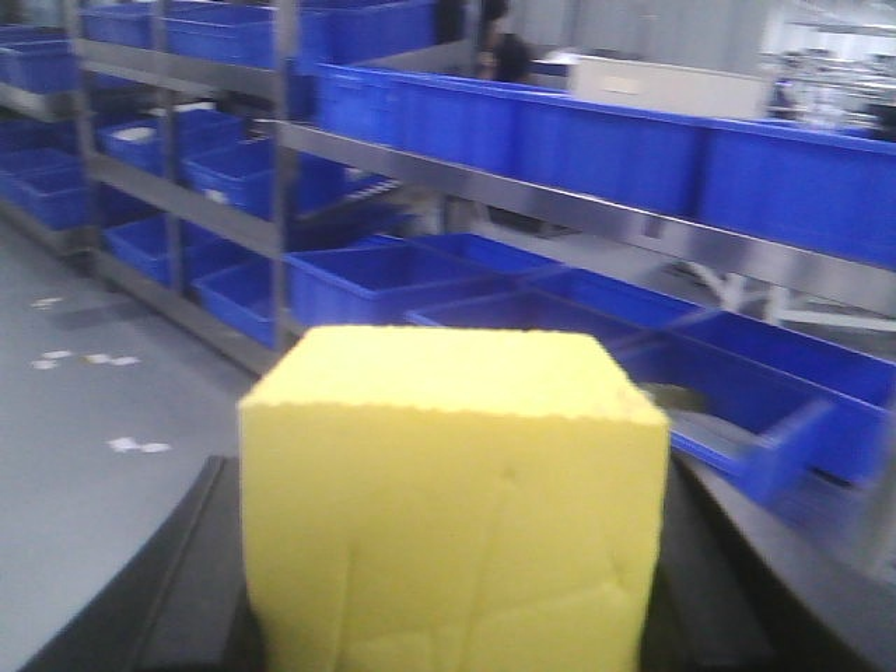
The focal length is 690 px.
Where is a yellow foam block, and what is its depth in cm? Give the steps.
Position in the image: (454, 504)
Edge pixels: (241, 498), (662, 498)
Apparent size = 662 - 241 = 421 px
Physical size ≈ 5.0 cm
Distance = focal length × physical size / apparent size = 690 × 5.0 / 421 = 8.2 cm
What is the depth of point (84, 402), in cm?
221.9
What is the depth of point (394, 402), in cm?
8.0
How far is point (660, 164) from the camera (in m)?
1.073
